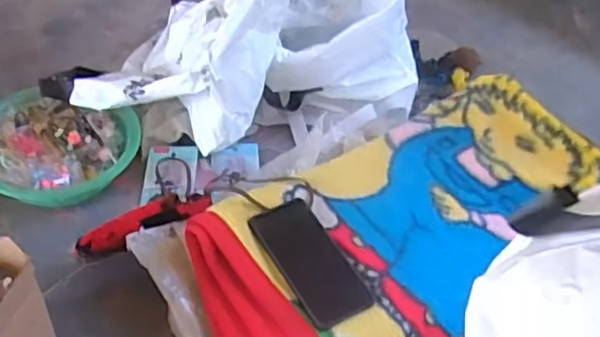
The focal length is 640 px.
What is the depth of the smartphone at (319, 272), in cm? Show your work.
Opposite edges: (271, 209), (348, 319)
Physical size parallel to the image plane: about 15.8 cm
Size in pixels = sqrt((348 - 271)^2 + (319 - 209)^2) = 134 px
Depth = focal length * physical size / size in pixels = 640 * 15.8 / 134 = 75.5 cm
